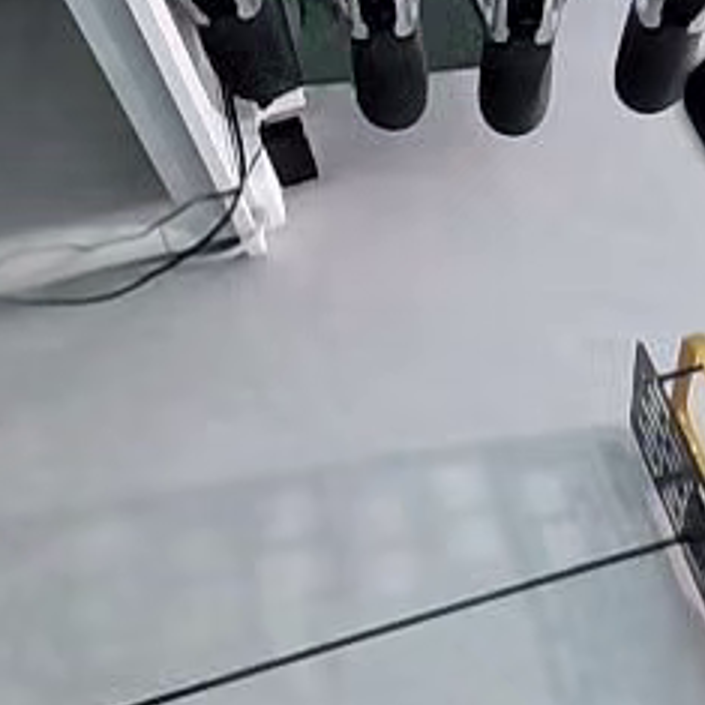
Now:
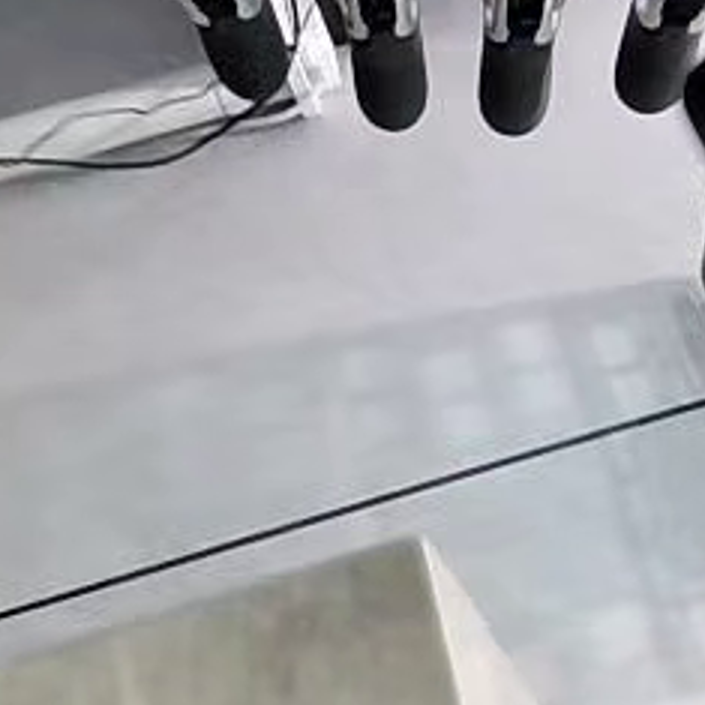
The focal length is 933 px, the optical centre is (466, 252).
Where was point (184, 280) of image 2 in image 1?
[117, 417]
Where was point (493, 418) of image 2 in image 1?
[424, 567]
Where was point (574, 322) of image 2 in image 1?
[508, 467]
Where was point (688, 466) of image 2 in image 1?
[617, 621]
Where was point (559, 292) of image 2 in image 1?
[494, 435]
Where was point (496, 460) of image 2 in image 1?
[425, 612]
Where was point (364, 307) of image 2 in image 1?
[298, 448]
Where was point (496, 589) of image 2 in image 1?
out of view
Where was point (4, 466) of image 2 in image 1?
out of view
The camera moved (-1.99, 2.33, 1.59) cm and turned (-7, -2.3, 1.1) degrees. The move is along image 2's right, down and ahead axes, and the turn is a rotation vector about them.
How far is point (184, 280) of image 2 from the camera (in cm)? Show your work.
Same point in image 1: (117, 417)
Lens distortion: small
With the camera's turn undone = (117, 417) rotated by (7, 2.3, -1.1) degrees = (166, 306)
Disparity in y = 306 - 280 = 26 px
Pixels from centre = 306 - 252 = 54 px
Depth = (focal length · move down - pixels from centre · move ahead) / disparity = (933 · 2.33 - 54 · 1.59) / 26 = (2173.89 - 85.86) / 26 = 2088.03 / 26 = 80.3 cm
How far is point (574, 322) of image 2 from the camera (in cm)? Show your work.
Same point in image 1: (508, 467)
Lens distortion: small
With the camera's turn undone = (508, 467) rotated by (7, 2.3, -1.1) degrees = (547, 349)
Disparity in x = 547 - 574 = -27 px
Pixels from centre = 547 - 466 = 81 px
Depth = (focal length · move right - pixels from centre · move ahead) / disparity = (933 · (-1.99) - 81 · 1.59) / (-27) = (-1856.67 - 128.79) / (-27) = -1985.46 / (-27) = 73.5 cm
